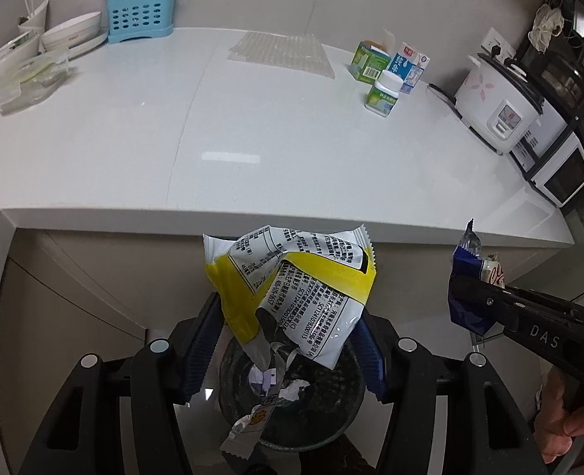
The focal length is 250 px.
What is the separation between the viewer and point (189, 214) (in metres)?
0.187

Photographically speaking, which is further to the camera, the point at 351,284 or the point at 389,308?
the point at 389,308

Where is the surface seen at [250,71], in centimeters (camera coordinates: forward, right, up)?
(32.6, -6.0, 25.4)

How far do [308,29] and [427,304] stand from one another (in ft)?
3.068

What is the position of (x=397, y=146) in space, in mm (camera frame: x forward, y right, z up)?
(313, 146, 125)

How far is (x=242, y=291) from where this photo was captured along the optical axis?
107 mm

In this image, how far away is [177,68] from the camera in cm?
29.4

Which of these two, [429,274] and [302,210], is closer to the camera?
[302,210]

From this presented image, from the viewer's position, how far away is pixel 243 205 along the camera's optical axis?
198 millimetres

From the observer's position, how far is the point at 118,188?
0.174m

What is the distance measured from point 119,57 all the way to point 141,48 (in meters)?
0.056

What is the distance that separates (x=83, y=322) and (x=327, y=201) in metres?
0.477

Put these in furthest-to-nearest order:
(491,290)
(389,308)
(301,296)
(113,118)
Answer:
(389,308)
(113,118)
(491,290)
(301,296)

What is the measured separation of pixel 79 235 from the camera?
213 mm

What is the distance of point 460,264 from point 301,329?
0.138m

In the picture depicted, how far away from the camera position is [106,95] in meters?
0.232

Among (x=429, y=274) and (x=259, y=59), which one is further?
(x=429, y=274)

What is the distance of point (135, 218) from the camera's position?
179mm

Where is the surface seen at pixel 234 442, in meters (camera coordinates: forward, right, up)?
(0.099, -0.029, -0.109)

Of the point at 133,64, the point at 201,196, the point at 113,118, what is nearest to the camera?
the point at 201,196

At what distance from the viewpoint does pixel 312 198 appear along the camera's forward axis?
0.724ft

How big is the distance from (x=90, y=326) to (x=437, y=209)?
615 millimetres

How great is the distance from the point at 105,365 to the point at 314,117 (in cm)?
31.3
